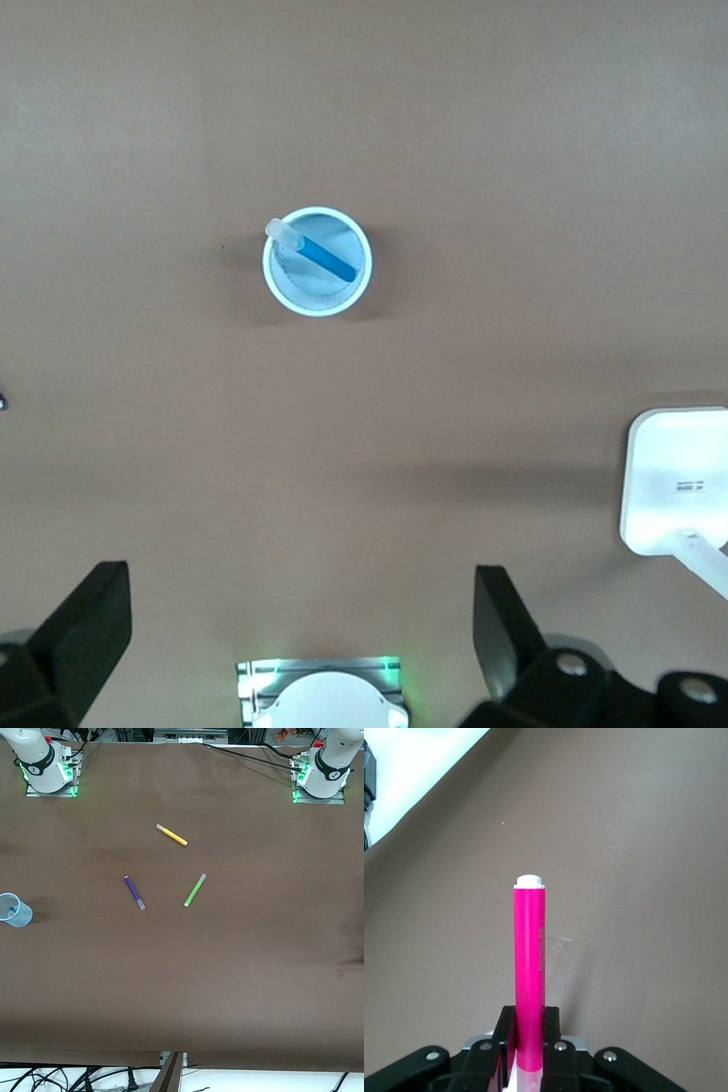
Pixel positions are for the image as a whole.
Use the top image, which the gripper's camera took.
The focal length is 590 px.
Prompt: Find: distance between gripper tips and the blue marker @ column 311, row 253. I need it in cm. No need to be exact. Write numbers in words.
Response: thirty-eight centimetres

